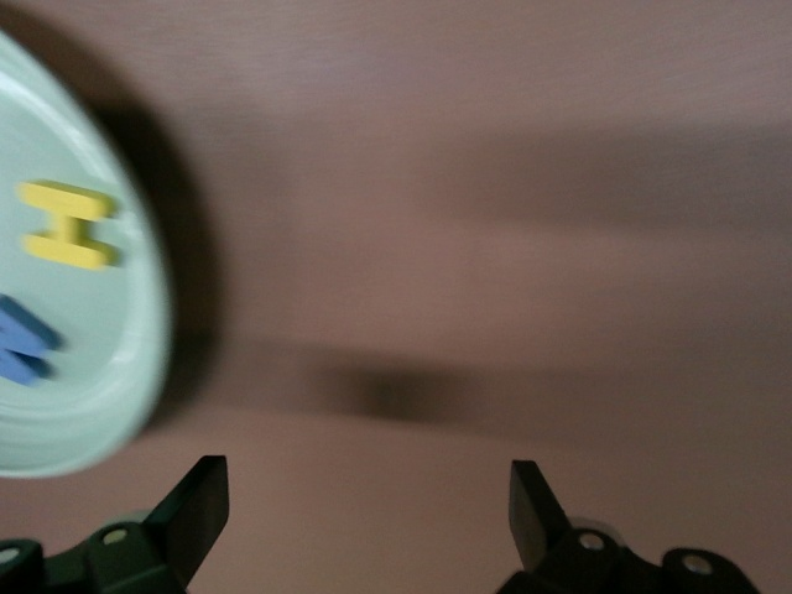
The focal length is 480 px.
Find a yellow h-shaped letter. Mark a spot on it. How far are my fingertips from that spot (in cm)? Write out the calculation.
Where the fingertips would meet: at (369, 483), depth ~ 16.4 cm
Yellow h-shaped letter: at (71, 224), depth ~ 18.1 cm
Forward = object depth - fingertip depth = 18.1 - 16.4 = 1.7 cm
Right of the fingertips ~ -11.5 cm
Down from the fingertips ~ -9.2 cm
Straight-line distance = sqrt(forward**2 + right**2 + down**2) = sqrt(1.7**2 + (-11.5)**2 + (-9.2)**2) = 14.8 cm
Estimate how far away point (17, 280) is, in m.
0.203
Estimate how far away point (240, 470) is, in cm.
22.8
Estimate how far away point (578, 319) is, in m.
0.178
